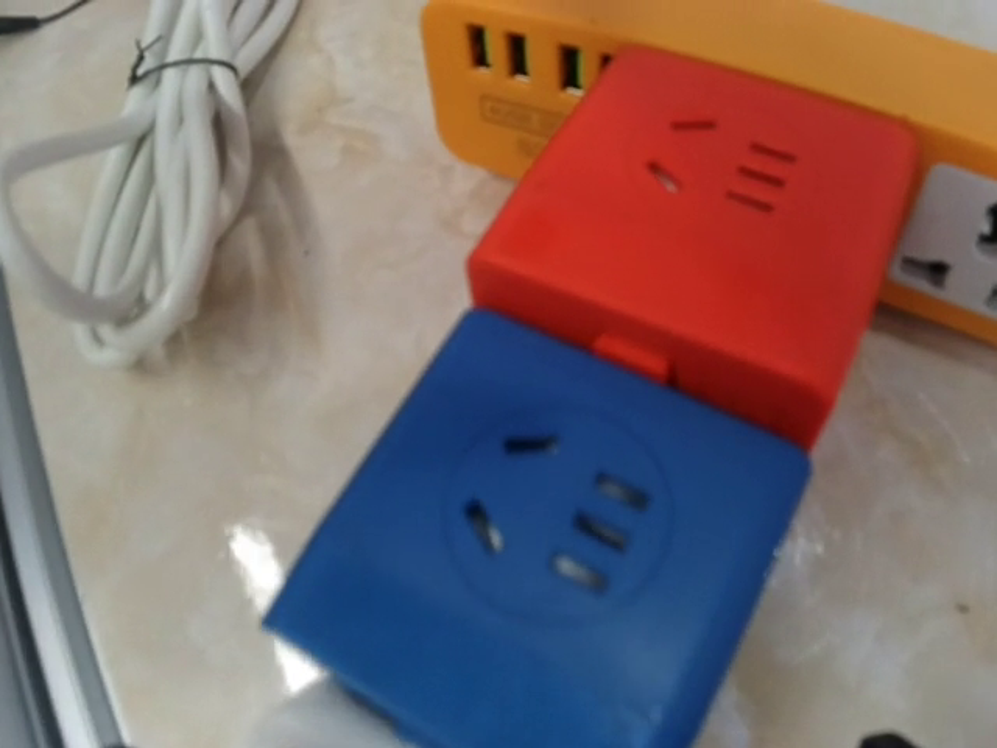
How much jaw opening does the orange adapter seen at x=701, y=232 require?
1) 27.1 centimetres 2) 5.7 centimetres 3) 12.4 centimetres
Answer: 2
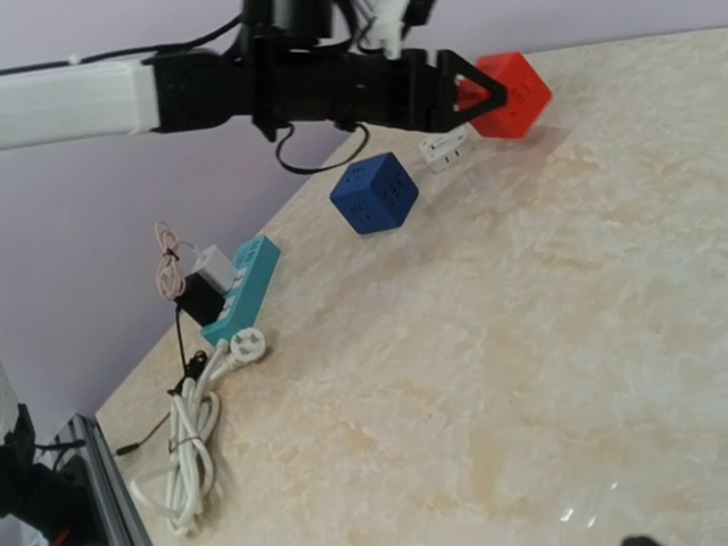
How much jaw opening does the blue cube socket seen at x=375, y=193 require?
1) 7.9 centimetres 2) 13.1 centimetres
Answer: 1
